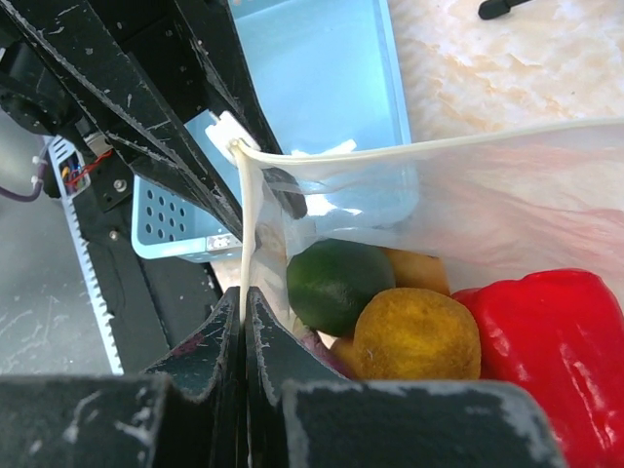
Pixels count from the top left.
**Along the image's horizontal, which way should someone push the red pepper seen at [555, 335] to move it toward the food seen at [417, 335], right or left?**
Left.

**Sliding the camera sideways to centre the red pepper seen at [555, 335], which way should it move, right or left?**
Right.

